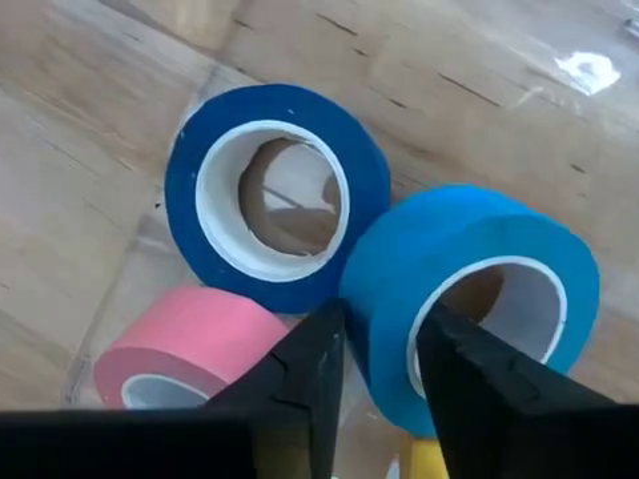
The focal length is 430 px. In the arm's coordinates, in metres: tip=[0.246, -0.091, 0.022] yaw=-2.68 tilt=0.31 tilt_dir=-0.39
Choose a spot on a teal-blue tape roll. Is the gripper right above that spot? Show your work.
Teal-blue tape roll: at (469, 253)
Spot straight below the gripper: (385, 314)
Error right in the picture ≈ 0.018 m
Error up in the picture ≈ 0.019 m
Picture right, in the arm's axes = (cos(yaw), sin(yaw)) = (cos(-2.68), sin(-2.68)) = (-0.895, -0.445)
Picture up, in the arm's axes = (-sin(yaw), cos(yaw)) = (0.445, -0.895)
Move = error right × picture right + error up × picture up = 0.018 × (-0.895, -0.445) + 0.019 × (0.445, -0.895) = (-0.008, -0.025) m
Target = tip + move = (0.246, -0.091) + (-0.008, -0.025) = (0.238, -0.116) m
Distance to move = √((-0.008)² + (-0.025)²) = 0.026 m
Lined up (within 0.02 m)? 0.026 ≥ 0.02, so no
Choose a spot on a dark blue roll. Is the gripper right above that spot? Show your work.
Dark blue roll: at (276, 200)
Spot straight below the gripper: (385, 314)
Error right in the picture ≈ -0.040 m
Error up in the picture ≈ 0.028 m
Picture right, in the arm's axes = (cos(yaw), sin(yaw)) = (cos(-2.68), sin(-2.68)) = (-0.895, -0.445)
Picture up, in the arm's axes = (-sin(yaw), cos(yaw)) = (0.445, -0.895)
Move = error right × picture right + error up × picture up = -0.040 × (-0.895, -0.445) + 0.028 × (0.445, -0.895) = (0.048, -0.007) m
Target = tip + move = (0.246, -0.091) + (0.048, -0.007) = (0.294, -0.098) m
Distance to move = √(0.048² + (-0.007)²) = 0.049 m
Lined up (within 0.02 m)? 0.049 ≥ 0.02, so no
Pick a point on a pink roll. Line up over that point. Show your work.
Pink roll: at (183, 347)
Spot straight below the gripper: (385, 314)
Error right in the picture ≈ -0.048 m
Error up in the picture ≈ -0.006 m
Picture right, in the arm's axes = (cos(yaw), sin(yaw)) = (cos(-2.68), sin(-2.68)) = (-0.895, -0.445)
Picture up, in the arm's axes = (-sin(yaw), cos(yaw)) = (0.445, -0.895)
Move = error right × picture right + error up × picture up = -0.048 × (-0.895, -0.445) + (-0.006) × (0.445, -0.895) = (0.040, 0.027) m
Target = tip + move = (0.246, -0.091) + (0.040, 0.027) = (0.286, -0.064) m
Distance to move = √(0.040² + 0.027²) = 0.048 m
Lined up before moving (within 0.02 m)? 0.048 ≥ 0.02, so no
